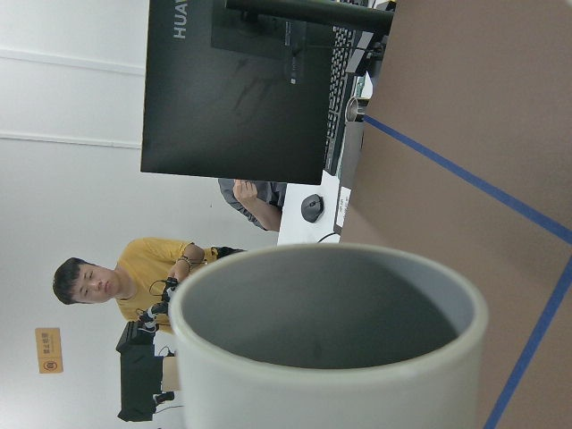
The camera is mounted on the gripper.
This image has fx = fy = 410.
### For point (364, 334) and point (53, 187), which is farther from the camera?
point (53, 187)

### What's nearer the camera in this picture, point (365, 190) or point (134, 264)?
point (365, 190)

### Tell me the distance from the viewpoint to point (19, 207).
238.2 cm

